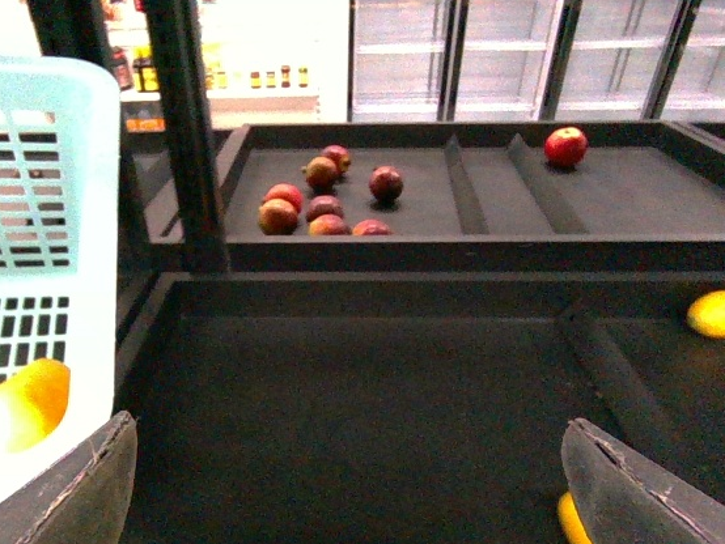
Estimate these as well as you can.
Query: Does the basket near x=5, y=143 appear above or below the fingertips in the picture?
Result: above
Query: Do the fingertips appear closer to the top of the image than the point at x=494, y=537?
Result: yes
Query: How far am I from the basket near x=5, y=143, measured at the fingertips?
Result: 361 mm
